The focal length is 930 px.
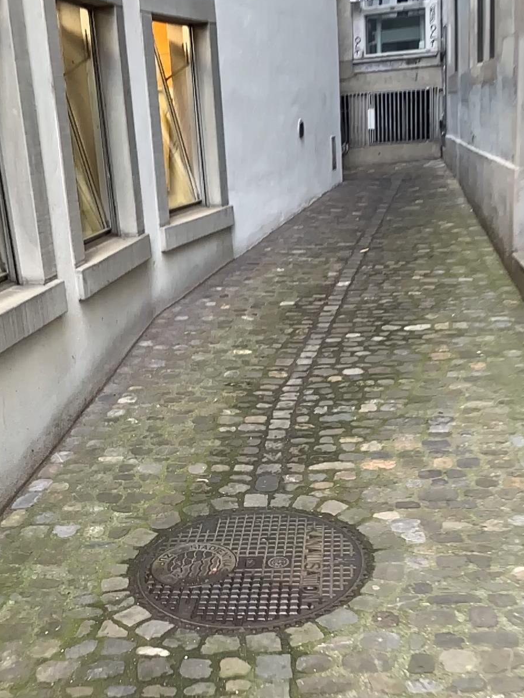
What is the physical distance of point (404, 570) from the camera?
272 cm

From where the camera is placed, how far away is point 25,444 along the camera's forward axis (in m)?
3.54

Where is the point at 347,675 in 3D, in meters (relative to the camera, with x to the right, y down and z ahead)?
(0.21, 0.81, 2.27)

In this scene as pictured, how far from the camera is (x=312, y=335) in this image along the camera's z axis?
492cm

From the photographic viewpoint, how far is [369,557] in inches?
111

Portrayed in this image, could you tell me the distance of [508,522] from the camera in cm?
293

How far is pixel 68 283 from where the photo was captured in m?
3.90

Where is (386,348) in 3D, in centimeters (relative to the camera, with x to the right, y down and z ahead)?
(61, 0, 462)

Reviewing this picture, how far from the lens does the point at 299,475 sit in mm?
3399

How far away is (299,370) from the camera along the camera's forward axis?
4431 millimetres

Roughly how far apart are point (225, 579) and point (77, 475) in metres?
0.99

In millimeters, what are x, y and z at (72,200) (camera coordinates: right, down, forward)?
(-826, -647, 4055)

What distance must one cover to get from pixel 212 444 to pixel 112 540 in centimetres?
79

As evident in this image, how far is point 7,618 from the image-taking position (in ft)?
8.61
